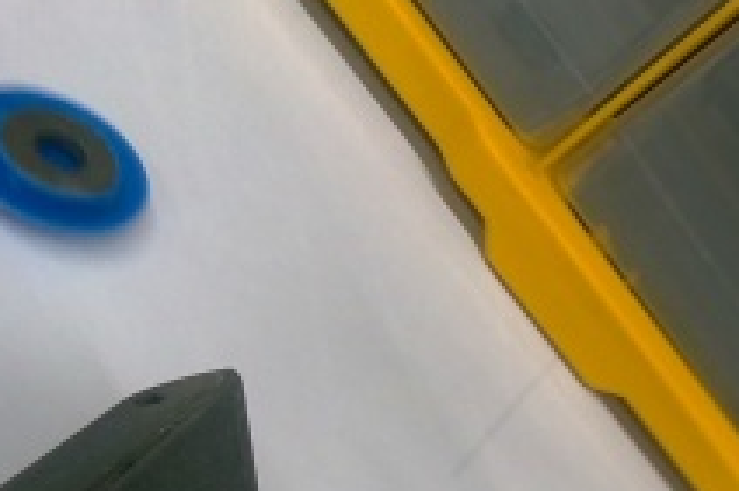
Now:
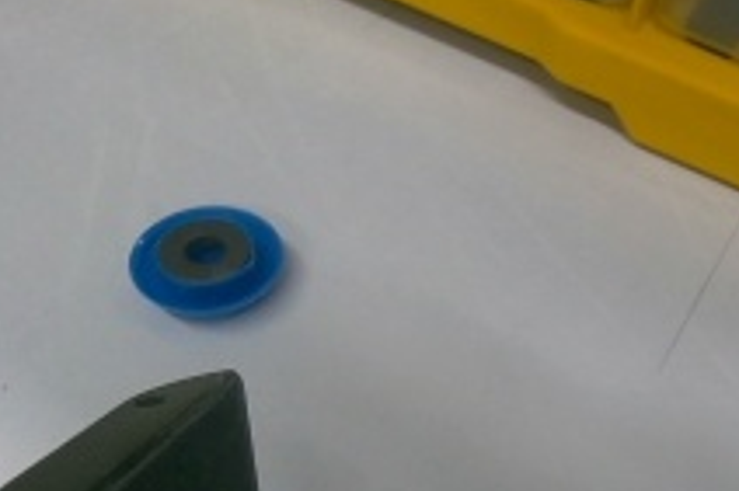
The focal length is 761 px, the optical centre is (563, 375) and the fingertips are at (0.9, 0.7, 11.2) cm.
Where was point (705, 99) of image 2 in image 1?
[564, 260]
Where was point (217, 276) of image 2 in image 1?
[64, 188]
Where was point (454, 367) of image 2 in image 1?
[277, 399]
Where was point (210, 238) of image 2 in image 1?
[70, 141]
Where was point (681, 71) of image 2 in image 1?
[556, 227]
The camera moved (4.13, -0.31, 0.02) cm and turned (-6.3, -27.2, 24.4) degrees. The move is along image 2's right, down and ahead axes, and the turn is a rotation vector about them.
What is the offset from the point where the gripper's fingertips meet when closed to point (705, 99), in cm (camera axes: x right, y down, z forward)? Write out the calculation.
Match in image 1: (564, 260)
Lens distortion: small
Corrected for the turn = (564, 260) rotated by (6.3, 27.2, -24.4) degrees = (870, 84)
Parallax in x = 870 - 705 = 165 px
Pixels from centre = 870 - 563 = 307 px
Depth = (focal length × move right - pixels from centre × move ahead) / parallax = (761 × 4.13 - 307 × 0.02) / 165 = (3142.93 - 6.14) / 165 = 3136.79 / 165 = 19.0 cm
Right of the camera = (x - centre x) × depth / focal length = (705 - 563) × 19.0 / 761 = 3.5 cm
Down from the camera = (y - centre y) × depth / focal length = (99 - 375) × 19.0 / 761 = -6.9 cm
Offset = (right, down, depth) - fingertips = (3.5, -6.9, 19.0) - (0.9, 0.7, 11.2) = (2.6, -7.6, 7.8) cm
Between the fingers? no
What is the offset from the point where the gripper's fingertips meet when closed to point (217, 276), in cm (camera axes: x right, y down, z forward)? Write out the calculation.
Match in image 1: (64, 188)
Lens distortion: small
Corrected for the turn = (64, 188) rotated by (6.3, 27.2, -24.4) degrees = (428, 260)
Parallax in x = 428 - 217 = 211 px
Pixels from centre = 428 - 563 = -135 px
Depth = (focal length × move right - pixels from centre × move ahead) / parallax = (761 × 4.13 - (-135) × 0.02) / 211 = (3142.93 - (-2.7)) / 211 = 3145.63 / 211 = 14.9 cm
Right of the camera = (x - centre x) × depth / focal length = (217 - 563) × 14.9 / 761 = -6.8 cm
Down from the camera = (y - centre y) × depth / focal length = (276 - 375) × 14.9 / 761 = -1.9 cm
Offset = (right, down, depth) - fingertips = (-6.8, -1.9, 14.9) - (0.9, 0.7, 11.2) = (-7.7, -2.6, 3.7) cm
Between the fingers? no
